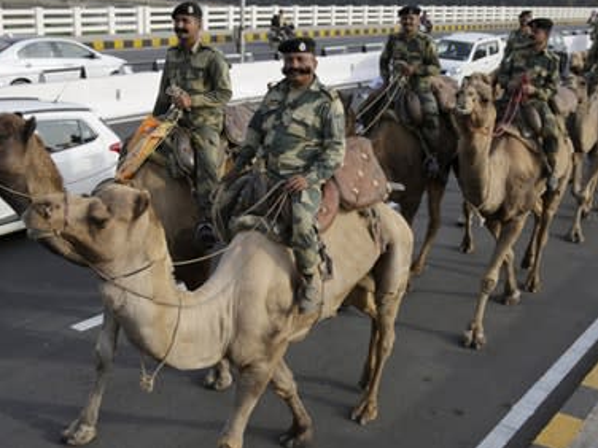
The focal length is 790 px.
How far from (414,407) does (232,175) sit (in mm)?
2546

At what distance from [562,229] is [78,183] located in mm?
6969

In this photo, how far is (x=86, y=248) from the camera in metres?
4.11

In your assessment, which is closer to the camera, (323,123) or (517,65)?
(323,123)

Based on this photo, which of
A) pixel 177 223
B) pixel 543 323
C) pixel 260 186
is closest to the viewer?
pixel 260 186

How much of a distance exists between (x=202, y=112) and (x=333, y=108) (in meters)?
1.90

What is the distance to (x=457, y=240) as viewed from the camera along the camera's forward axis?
11.1 meters

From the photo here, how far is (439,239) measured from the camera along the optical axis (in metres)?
11.1

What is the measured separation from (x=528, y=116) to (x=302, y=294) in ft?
15.2

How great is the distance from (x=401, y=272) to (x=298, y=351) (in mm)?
1827

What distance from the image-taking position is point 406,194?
9169 millimetres

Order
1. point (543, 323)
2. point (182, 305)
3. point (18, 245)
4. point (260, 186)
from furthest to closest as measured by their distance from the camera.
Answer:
1. point (18, 245)
2. point (543, 323)
3. point (260, 186)
4. point (182, 305)

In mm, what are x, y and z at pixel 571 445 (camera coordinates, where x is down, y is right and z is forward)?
(1719, 2114, 5974)

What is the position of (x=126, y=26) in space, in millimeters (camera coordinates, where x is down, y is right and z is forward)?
(-8947, -7769, 36316)

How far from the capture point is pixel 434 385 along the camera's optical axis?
276 inches

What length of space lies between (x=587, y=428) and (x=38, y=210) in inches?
181

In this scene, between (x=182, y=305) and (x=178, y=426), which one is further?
(x=178, y=426)

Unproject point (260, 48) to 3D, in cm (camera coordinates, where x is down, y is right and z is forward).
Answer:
(-774, -169, 3504)

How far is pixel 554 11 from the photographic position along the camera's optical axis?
67983 mm

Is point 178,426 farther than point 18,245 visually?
No

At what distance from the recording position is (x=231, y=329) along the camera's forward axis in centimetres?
484

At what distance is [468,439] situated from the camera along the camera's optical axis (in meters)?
6.15

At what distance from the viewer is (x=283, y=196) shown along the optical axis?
5.17m
